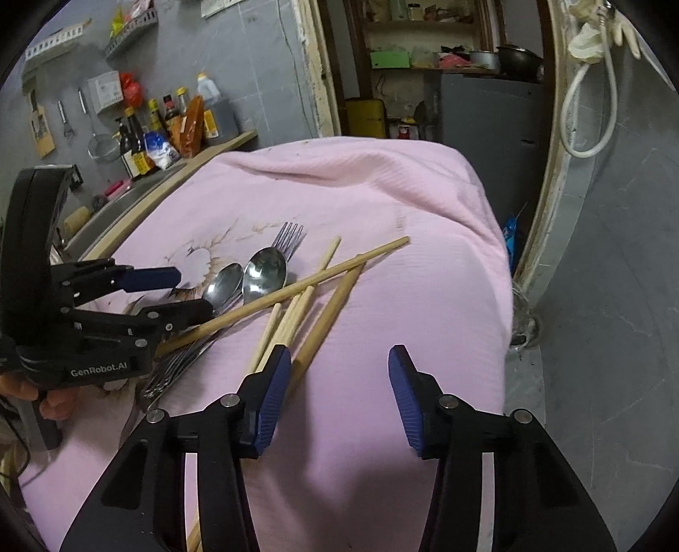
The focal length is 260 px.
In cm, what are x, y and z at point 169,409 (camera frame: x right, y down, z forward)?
(-10.9, 8.2, 12.9)

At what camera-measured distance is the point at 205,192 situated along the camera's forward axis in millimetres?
347

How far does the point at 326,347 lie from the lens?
0.474ft

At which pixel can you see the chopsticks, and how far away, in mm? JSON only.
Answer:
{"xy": [297, 306], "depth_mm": 164}

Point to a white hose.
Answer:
[594, 115]

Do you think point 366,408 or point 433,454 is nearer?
point 433,454

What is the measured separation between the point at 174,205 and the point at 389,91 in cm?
178.7

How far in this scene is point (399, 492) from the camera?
0.269 feet

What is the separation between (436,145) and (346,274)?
0.269 m

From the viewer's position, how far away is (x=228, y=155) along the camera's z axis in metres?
0.394

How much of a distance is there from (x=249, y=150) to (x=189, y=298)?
27.52 inches

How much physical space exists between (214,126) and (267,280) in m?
0.715

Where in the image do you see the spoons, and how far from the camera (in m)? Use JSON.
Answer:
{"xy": [263, 268], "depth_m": 0.177}

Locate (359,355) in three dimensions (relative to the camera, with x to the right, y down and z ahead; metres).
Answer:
(0.012, 0.039, 0.136)

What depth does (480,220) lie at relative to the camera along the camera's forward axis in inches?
7.56

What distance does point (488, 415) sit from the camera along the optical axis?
0.068 m

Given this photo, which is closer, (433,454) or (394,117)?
(433,454)

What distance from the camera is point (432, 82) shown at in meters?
0.839

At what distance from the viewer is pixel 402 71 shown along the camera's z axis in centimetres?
132.8

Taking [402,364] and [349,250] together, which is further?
[349,250]
